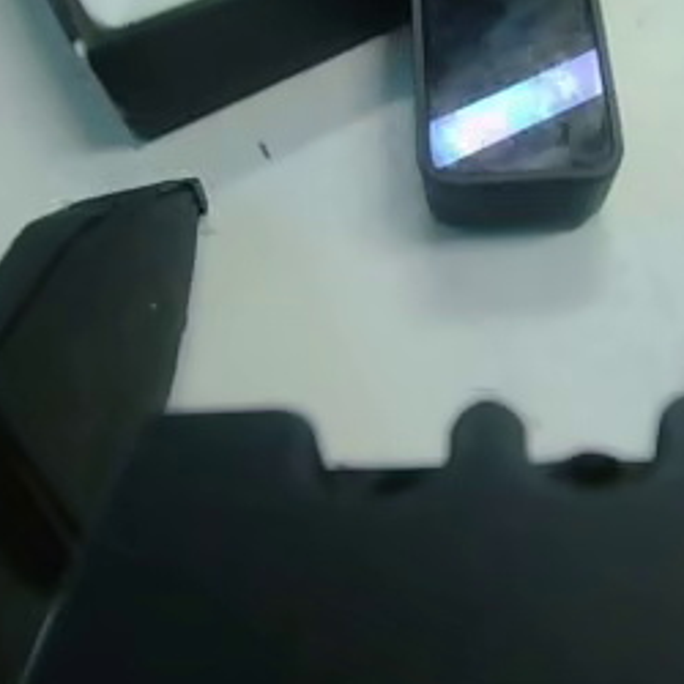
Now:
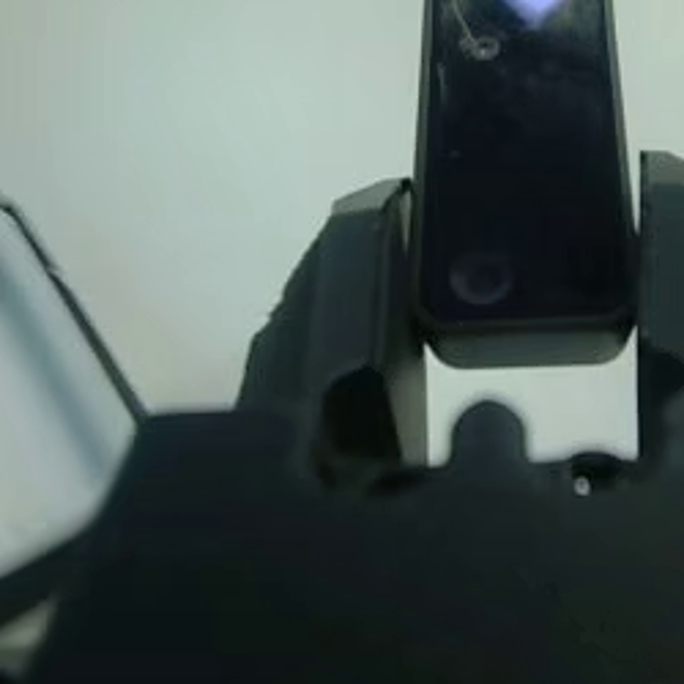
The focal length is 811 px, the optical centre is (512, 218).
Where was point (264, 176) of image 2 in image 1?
out of view
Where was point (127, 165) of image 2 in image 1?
out of view
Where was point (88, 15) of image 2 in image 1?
out of view
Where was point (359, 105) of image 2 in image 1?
out of view
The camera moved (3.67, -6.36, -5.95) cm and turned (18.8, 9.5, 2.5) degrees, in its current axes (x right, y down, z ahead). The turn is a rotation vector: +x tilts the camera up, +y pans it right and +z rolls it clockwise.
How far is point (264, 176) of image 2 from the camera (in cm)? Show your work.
In image 1: out of view, so can't triangulate
Estimated depth ≈ 29.8 cm
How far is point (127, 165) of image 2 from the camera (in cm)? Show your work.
In image 1: out of view, so can't triangulate
Estimated depth ≈ 29.3 cm
